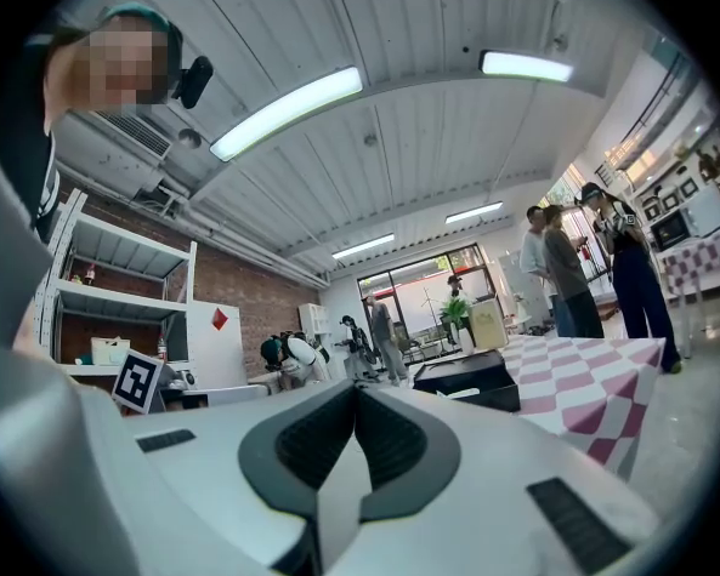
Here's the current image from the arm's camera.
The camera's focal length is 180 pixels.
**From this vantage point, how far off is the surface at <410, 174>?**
232 centimeters

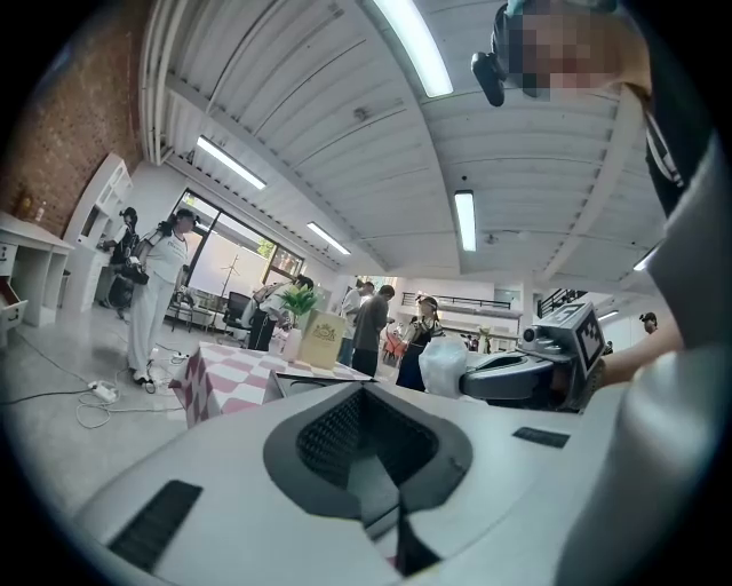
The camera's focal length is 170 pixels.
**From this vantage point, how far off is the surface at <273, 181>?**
252 centimeters

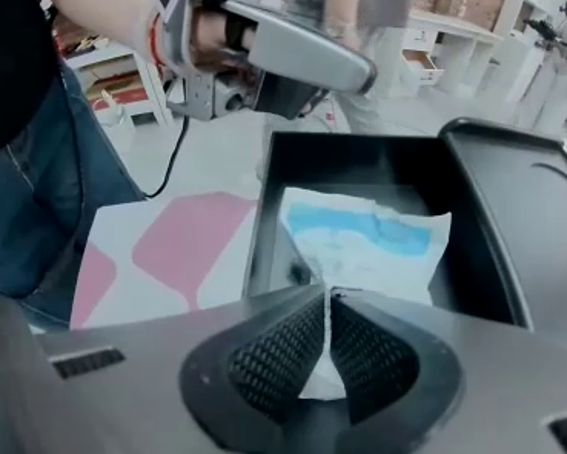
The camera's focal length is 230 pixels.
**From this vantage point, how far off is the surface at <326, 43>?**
11 centimeters

